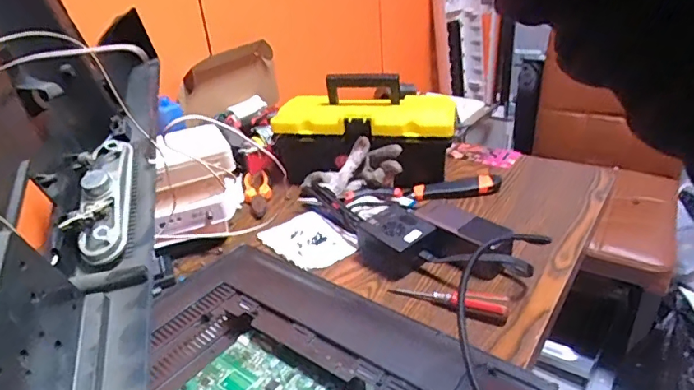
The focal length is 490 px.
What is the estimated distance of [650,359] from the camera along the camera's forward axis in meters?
1.101

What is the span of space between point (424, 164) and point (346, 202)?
13.7 cm

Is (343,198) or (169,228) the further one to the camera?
(343,198)

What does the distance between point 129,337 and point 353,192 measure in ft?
1.491

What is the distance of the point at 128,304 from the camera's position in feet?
1.168

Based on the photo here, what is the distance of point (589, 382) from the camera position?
1.231m

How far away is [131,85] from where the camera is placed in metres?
0.522

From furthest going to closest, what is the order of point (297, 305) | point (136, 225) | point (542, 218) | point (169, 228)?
point (542, 218) → point (169, 228) → point (297, 305) → point (136, 225)

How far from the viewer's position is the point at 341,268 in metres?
0.644

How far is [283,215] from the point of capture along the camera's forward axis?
0.795m

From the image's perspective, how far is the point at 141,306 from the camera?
0.357m

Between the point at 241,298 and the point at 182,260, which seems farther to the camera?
the point at 182,260

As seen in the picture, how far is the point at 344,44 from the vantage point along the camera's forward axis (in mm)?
1817

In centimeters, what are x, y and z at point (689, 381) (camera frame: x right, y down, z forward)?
(73.4, 39.9, 105.2)

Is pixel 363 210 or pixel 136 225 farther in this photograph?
pixel 363 210

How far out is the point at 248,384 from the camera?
43.7cm

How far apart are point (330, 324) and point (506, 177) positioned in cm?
43.0

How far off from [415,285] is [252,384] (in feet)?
0.822

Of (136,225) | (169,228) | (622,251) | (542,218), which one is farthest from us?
(622,251)

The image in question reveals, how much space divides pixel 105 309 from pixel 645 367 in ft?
3.830

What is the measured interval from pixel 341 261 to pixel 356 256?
0.022m

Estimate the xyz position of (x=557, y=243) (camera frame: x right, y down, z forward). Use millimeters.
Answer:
(298, 69, 696)

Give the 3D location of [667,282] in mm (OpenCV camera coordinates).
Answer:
(694, 190, 1064)
